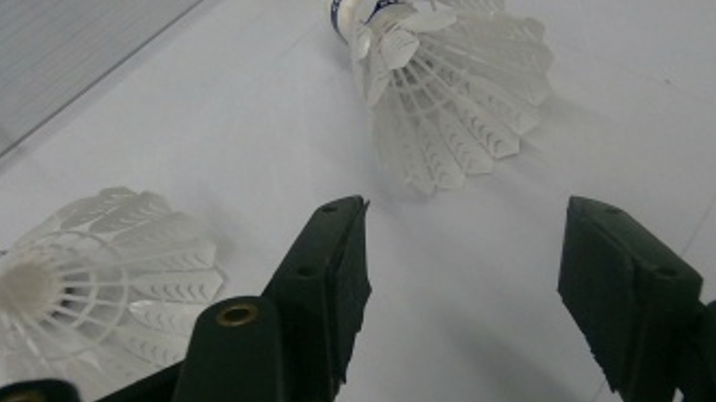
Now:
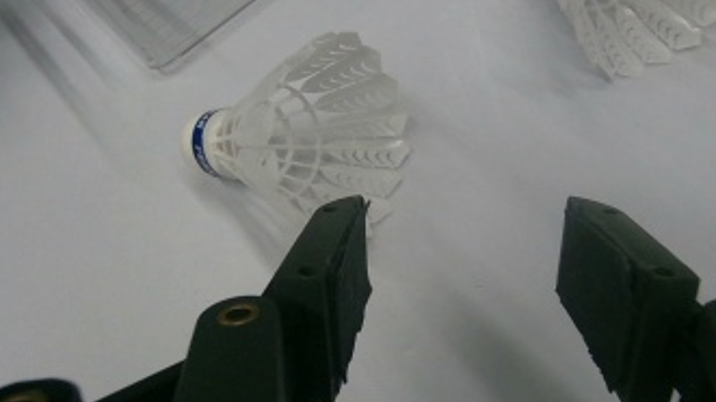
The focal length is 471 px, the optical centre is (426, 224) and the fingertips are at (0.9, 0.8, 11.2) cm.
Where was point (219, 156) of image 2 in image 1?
[1, 304]
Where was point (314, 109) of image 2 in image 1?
[112, 246]
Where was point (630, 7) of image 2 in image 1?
[453, 111]
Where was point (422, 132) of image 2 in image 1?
[239, 257]
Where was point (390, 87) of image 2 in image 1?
[188, 223]
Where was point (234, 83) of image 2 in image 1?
[46, 199]
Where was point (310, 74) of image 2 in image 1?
[91, 220]
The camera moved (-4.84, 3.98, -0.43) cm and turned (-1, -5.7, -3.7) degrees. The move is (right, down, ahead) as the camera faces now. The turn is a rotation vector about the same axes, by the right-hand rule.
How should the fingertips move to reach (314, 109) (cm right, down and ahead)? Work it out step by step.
Match in image 1: (112, 246)
Lens distortion: small
Without the rotation = (112, 246) rotated by (1, 5.7, 3.7) degrees = (175, 219)
Disparity in x = 175 - 314 = -139 px
Pixels from centre = 175 - 426 = -251 px
Depth = (focal length × move right - pixels from centre × move ahead) / disparity = (471 × (-4.84) - (-251) × (-0.43)) / (-139) = (-2279.64 - 107.93) / (-139) = -2387.57 / (-139) = 17.2 cm
Right of the camera = (x - centre x) × depth / focal length = (314 - 426) × 17.2 / 471 = -4.1 cm
Down from the camera = (y - centre y) × depth / focal length = (109 - 224) × 17.2 / 471 = -4.2 cm
Offset = (right, down, depth) - fingertips = (-4.1, -4.2, 17.2) - (0.9, 0.8, 11.2) = (-5.0, -5.0, 6.0) cm
Between the fingers? no
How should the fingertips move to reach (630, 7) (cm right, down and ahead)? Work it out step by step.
Match in image 1: (453, 111)
Lens distortion: small
Without the rotation = (453, 111) rotated by (1, 5.7, 3.7) degrees = (508, 104)
Disparity in x = 508 - 630 = -122 px
Pixels from centre = 508 - 426 = 82 px
Depth = (focal length × move right - pixels from centre × move ahead) / disparity = (471 × (-4.84) - 82 × (-0.43)) / (-122) = (-2279.64 - (-35.26)) / (-122) = -2244.38 / (-122) = 18.4 cm
Right of the camera ≈ 8.1 cm
Down from the camera ≈ -8.6 cm
Offset = (right, down, depth) - fingertips = (8.1, -8.6, 18.4) - (0.9, 0.8, 11.2) = (7.2, -9.4, 7.2) cm
Between the fingers? no
